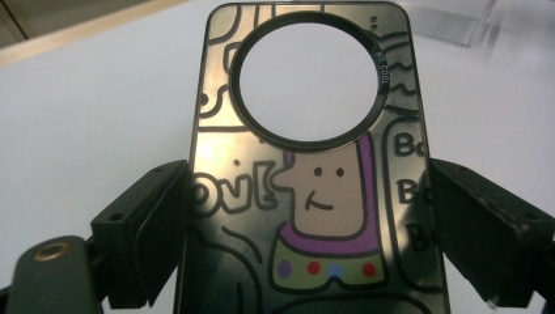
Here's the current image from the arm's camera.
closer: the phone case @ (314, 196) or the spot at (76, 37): the phone case @ (314, 196)
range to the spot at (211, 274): 3.0 inches
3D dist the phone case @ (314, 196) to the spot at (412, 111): 1.6 inches
